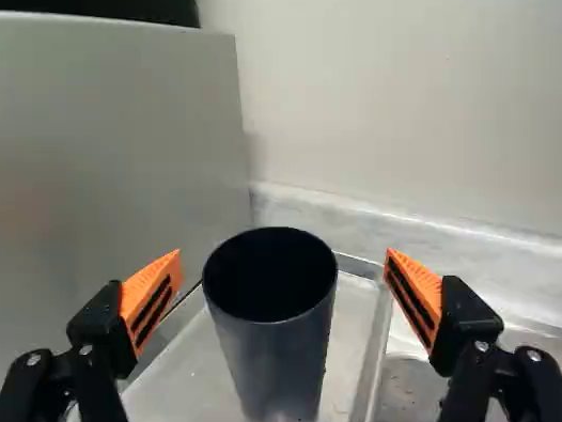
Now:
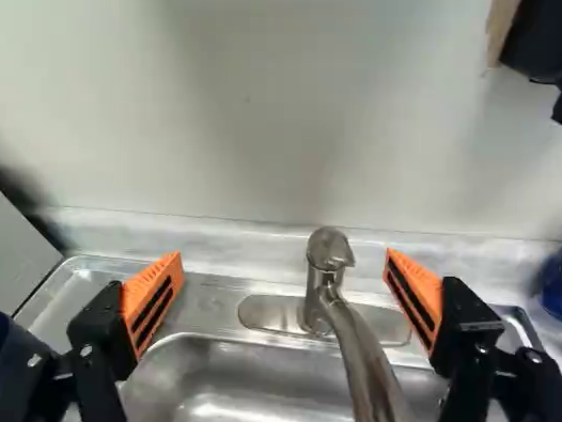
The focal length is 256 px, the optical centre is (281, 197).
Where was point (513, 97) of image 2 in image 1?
out of view
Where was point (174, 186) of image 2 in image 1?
[426, 165]
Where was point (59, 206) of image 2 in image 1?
[260, 180]
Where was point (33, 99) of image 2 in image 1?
[317, 52]
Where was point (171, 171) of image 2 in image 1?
[434, 144]
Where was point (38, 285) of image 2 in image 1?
hidden
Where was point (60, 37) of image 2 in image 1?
out of view
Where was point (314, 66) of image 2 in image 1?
out of view
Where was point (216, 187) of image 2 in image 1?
[489, 170]
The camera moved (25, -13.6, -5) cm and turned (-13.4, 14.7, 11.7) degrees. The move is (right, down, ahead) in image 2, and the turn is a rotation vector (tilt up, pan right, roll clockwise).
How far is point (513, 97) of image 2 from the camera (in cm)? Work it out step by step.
Same point in image 1: out of view, so can't triangulate
Depth by eye ≈ 25.4 cm
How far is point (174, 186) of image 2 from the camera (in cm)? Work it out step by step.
Same point in image 1: (426, 165)
Lens distortion: small
Without the rotation = (426, 165) rotated by (13.4, -14.7, -11.7) degrees = (341, 86)
Shift in x = 341 - 174 = 167 px
Pixels from centre = 341 - 281 = 60 px
Depth = (focal length · move right - pixels from centre · move ahead) / shift = (256 · 25 - 60 · (-5)) / 167 = (6400 - (-300)) / 167 = 6700 / 167 = 40.1 cm
